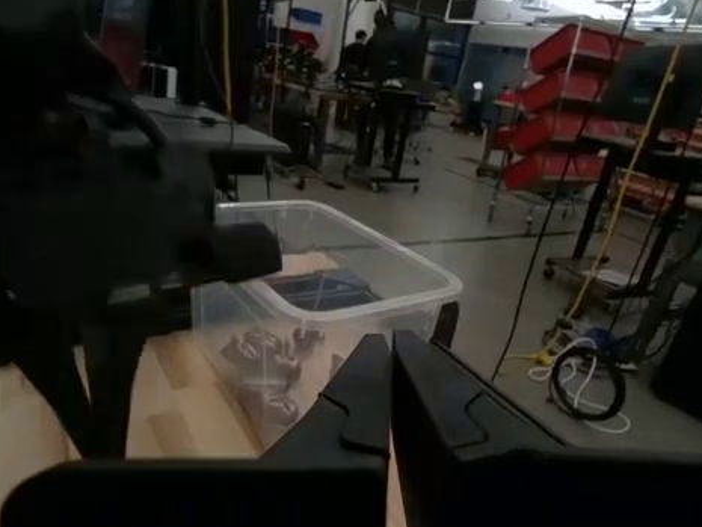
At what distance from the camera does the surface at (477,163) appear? 5.65 m.
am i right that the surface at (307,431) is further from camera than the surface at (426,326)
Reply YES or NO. NO.
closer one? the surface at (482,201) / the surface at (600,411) The surface at (600,411).
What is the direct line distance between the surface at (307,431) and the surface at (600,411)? 2.22 m.
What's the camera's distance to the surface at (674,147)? 2.70 m.
